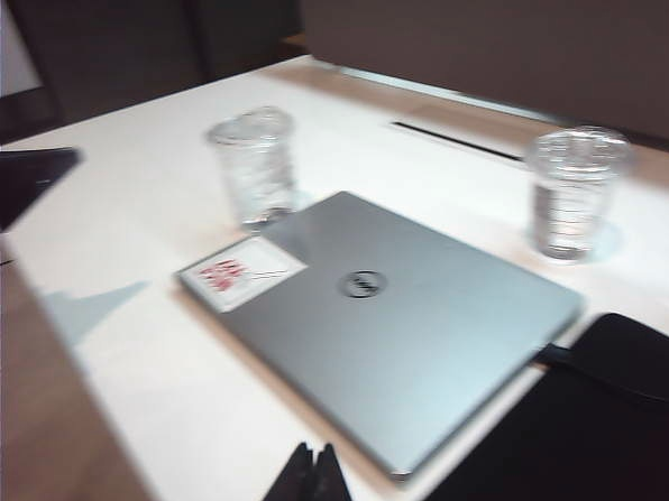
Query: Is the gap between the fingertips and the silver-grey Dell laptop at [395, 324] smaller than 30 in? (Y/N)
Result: Y
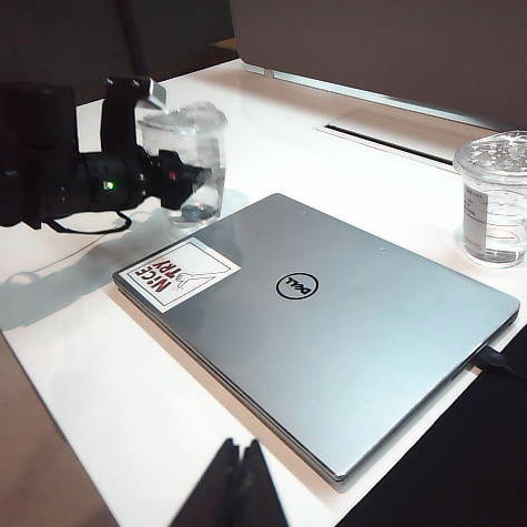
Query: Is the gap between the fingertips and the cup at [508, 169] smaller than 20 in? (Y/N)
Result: Y
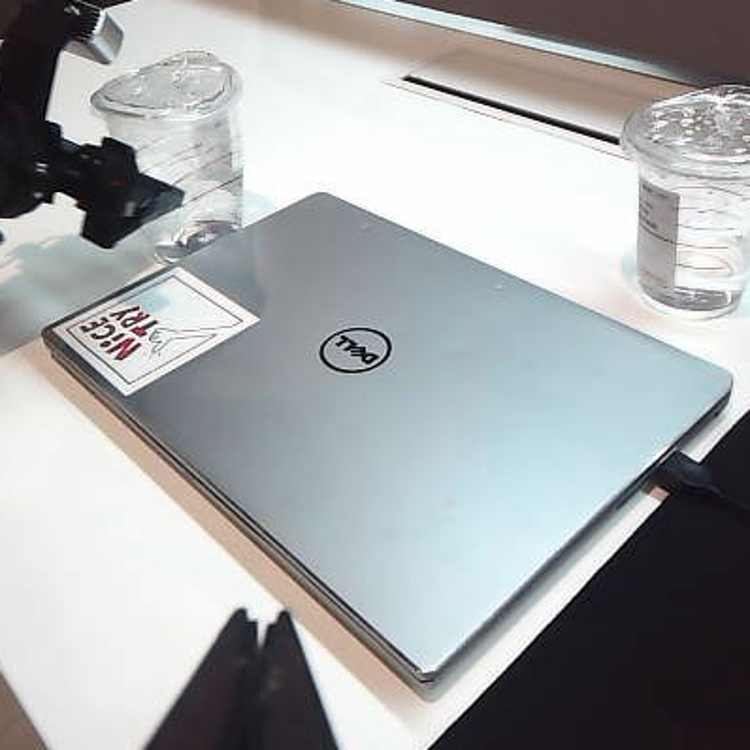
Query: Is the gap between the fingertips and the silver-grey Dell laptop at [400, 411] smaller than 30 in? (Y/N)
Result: Y
